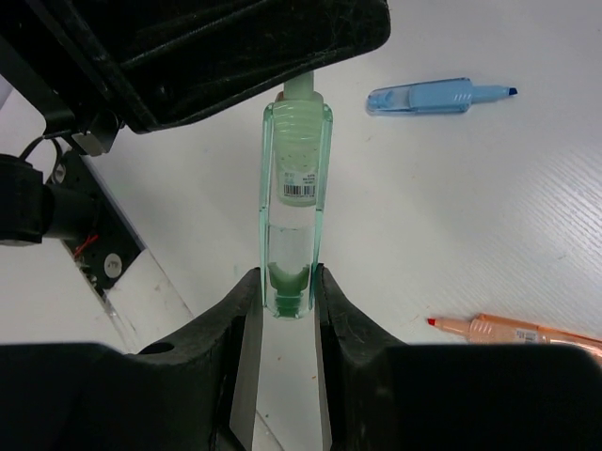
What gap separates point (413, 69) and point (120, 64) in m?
0.28

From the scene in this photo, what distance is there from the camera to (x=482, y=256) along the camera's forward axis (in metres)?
0.28

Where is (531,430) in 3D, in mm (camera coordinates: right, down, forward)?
(18, 16, 29)

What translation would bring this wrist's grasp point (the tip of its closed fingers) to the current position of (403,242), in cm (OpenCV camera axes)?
(8.9, -0.7, 16.2)

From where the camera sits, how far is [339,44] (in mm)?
113

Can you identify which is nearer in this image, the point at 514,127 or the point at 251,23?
the point at 251,23

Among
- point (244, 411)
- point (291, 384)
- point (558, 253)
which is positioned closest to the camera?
point (244, 411)

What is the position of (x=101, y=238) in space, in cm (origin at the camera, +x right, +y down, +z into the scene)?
(-25.2, 1.2, 46.1)

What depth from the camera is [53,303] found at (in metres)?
0.51

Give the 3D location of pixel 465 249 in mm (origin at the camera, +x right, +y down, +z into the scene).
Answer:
(127, 16, 290)

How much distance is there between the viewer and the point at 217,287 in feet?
1.27

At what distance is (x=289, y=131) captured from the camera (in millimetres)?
135

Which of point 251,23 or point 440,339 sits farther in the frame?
point 440,339

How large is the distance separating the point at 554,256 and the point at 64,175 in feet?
1.84

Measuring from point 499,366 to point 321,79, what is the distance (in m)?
0.36

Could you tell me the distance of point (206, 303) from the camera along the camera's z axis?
39.3cm

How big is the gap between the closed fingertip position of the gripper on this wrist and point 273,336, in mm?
226

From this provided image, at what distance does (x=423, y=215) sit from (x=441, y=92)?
0.325 ft

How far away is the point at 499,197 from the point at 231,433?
0.886ft

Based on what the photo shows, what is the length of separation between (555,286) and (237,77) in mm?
263

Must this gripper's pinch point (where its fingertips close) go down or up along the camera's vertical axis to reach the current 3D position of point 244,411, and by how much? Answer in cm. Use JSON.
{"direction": "down", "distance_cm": 2.8}

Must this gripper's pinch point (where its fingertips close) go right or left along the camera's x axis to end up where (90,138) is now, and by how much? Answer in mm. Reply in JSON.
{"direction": "left", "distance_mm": 58}

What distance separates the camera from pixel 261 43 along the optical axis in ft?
0.37

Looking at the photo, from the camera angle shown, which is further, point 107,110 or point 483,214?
point 483,214

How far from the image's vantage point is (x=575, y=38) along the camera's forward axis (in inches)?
10.57

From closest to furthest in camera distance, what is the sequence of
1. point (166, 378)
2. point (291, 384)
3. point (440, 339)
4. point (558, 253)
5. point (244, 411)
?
point (166, 378) < point (244, 411) < point (558, 253) < point (440, 339) < point (291, 384)

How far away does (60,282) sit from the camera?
0.50 m
